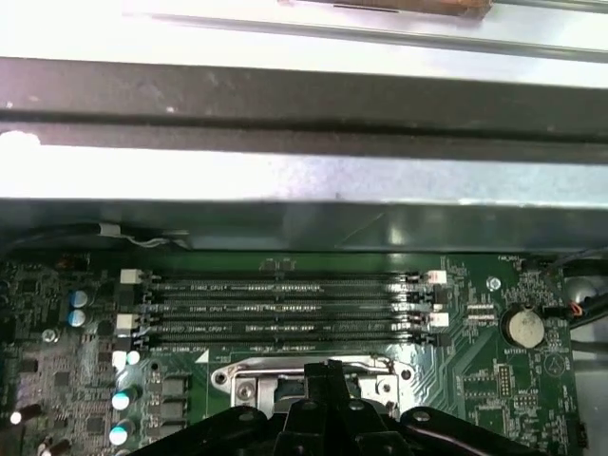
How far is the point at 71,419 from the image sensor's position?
176 mm

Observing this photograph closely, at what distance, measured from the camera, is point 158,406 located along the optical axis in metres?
0.180

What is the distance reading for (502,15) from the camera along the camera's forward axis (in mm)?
257

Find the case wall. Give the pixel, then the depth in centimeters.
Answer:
(304, 115), 5.1 centimeters

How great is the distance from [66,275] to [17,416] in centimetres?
6.4

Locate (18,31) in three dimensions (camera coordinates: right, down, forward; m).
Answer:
(-0.170, -0.120, 0.224)

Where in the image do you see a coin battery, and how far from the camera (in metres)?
(523, 327), 0.199 metres

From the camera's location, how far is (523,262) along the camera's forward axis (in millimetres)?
211

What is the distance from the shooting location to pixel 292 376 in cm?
18.4

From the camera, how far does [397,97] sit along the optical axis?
2.05 inches

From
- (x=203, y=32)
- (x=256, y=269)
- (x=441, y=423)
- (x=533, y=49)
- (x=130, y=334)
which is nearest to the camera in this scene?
(x=441, y=423)

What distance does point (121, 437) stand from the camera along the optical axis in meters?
0.169

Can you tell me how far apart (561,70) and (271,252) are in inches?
9.28

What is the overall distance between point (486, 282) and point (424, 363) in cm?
5.7

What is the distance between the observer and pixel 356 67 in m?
0.240

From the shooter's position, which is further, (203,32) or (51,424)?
(203,32)

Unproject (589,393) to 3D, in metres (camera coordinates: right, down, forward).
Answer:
(0.167, 0.094, 0.217)

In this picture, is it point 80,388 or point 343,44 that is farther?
point 343,44
